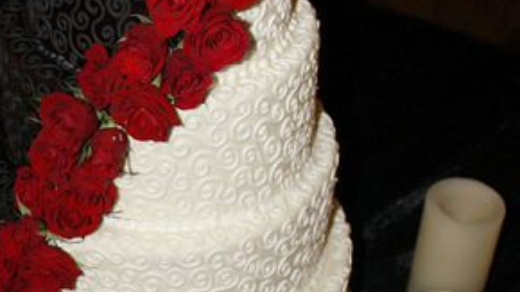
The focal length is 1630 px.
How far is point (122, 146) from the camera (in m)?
1.372
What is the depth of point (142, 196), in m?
1.407
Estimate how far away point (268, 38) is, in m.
1.424
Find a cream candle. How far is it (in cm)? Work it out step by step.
Location: (456, 237)
Opposite edges: (440, 287), (474, 180)
Size in the image = √((474 - 440)² + (287 - 180)²) = 112 px
Actual size ≈ 11.9 cm
Depth = focal length · actual size / size in the image = 1630 · 11.9 / 112 = 173.2 cm
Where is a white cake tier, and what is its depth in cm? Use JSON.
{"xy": [205, 269], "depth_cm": 142.3}
